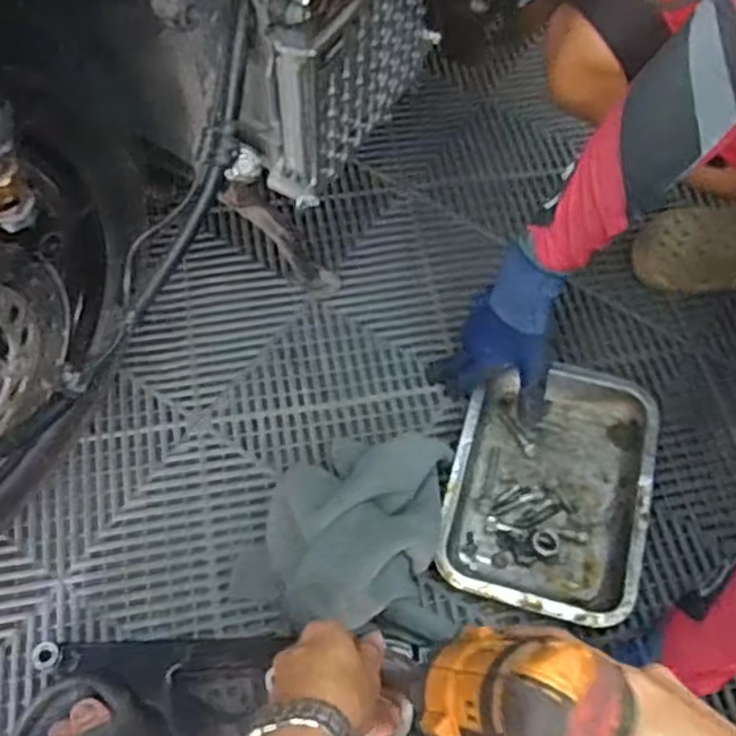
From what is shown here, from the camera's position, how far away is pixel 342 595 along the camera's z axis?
2.040 ft

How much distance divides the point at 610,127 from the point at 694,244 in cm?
34.1

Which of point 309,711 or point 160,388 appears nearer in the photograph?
point 309,711

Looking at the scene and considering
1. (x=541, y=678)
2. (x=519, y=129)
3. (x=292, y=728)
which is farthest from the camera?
(x=519, y=129)

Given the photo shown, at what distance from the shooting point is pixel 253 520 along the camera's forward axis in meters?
0.76

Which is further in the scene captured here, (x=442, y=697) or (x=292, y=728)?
(x=292, y=728)

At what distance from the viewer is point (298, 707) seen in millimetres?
422

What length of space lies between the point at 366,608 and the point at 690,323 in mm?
523

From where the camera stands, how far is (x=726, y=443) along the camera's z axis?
830mm

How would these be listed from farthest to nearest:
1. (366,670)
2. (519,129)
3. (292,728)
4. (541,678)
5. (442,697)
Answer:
1. (519,129)
2. (366,670)
3. (292,728)
4. (442,697)
5. (541,678)

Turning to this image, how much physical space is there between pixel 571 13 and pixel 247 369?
461 mm

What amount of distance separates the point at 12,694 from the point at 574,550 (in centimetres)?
53.2

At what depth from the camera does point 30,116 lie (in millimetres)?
582

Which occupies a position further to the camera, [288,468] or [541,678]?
[288,468]

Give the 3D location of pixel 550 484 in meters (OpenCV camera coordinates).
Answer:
(0.184, 0.118, 0.784)

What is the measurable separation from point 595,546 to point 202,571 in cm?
38.2

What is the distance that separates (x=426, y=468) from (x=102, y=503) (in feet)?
1.05

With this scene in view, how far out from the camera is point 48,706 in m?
0.63

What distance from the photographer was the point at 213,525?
2.495 feet

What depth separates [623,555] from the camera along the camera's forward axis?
75.5 centimetres

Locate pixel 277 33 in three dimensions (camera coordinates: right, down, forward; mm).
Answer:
(-59, -216, 500)

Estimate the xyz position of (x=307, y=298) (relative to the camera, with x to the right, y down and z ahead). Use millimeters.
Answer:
(-69, -79, 889)

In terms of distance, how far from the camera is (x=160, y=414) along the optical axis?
0.80m
